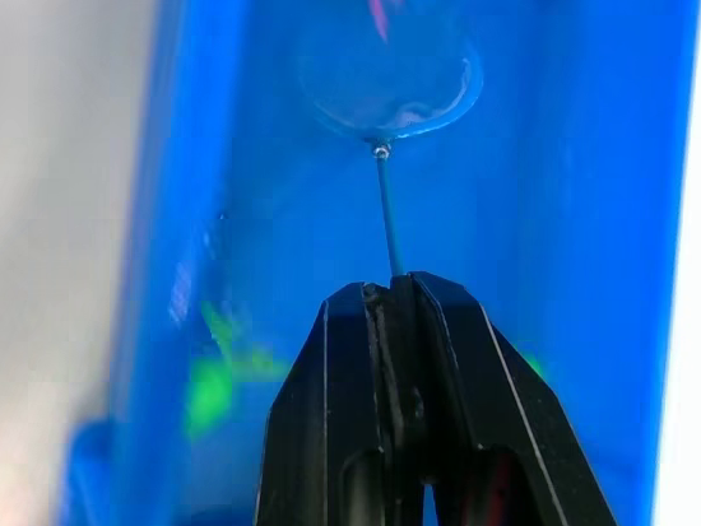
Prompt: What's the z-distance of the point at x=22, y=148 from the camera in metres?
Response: 0.137

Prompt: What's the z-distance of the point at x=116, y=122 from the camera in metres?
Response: 0.146

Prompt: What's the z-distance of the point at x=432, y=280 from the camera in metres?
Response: 0.085

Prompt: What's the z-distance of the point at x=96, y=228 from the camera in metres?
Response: 0.145

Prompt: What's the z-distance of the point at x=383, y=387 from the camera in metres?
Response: 0.066

